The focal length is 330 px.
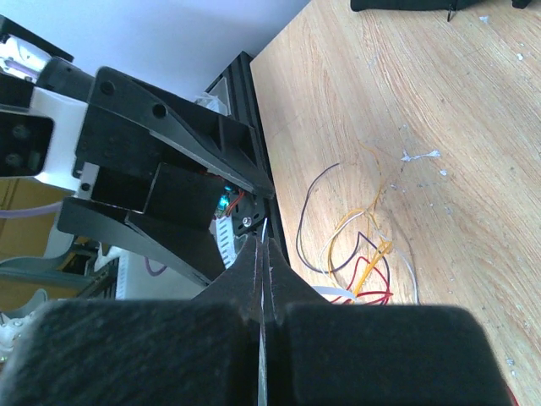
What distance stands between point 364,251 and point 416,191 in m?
0.083

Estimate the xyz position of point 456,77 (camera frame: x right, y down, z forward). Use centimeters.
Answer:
(19.4, -13.5, 34.7)

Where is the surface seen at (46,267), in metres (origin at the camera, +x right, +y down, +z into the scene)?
(-1.217, 0.336, 1.765)

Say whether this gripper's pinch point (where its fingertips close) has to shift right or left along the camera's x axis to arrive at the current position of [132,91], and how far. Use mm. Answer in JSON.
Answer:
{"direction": "left", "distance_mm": 76}

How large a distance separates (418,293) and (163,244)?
237 mm

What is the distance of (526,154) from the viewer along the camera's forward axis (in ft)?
0.919

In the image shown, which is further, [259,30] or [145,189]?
[259,30]

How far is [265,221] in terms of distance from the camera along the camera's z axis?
47.8cm

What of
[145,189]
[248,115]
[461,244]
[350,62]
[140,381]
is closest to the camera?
[140,381]

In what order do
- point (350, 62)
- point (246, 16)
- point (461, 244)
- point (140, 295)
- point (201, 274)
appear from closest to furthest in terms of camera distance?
1. point (201, 274)
2. point (461, 244)
3. point (350, 62)
4. point (246, 16)
5. point (140, 295)

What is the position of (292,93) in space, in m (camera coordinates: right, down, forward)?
(0.033, -0.183, 0.543)

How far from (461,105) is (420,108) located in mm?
43

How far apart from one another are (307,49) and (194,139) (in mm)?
440

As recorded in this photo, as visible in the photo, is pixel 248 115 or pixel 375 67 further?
pixel 248 115

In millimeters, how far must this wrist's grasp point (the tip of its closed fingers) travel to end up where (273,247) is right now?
23

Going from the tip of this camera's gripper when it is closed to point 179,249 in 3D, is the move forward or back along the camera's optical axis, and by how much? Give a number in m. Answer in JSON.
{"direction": "forward", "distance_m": 0.052}

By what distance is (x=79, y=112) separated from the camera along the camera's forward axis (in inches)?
8.46

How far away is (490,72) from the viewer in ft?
1.057

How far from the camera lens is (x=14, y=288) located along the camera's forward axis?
3.254m

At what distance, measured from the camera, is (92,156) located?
214 mm

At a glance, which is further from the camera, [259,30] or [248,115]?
[259,30]

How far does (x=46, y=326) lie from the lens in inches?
1.26

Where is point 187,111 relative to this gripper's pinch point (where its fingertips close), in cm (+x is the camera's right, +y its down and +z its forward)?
(-4.9, -7.8, 6.4)

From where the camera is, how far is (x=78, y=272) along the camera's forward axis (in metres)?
3.880

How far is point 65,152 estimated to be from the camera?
0.217 meters

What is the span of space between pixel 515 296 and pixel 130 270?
2.470ft

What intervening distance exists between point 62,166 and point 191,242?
0.327 ft
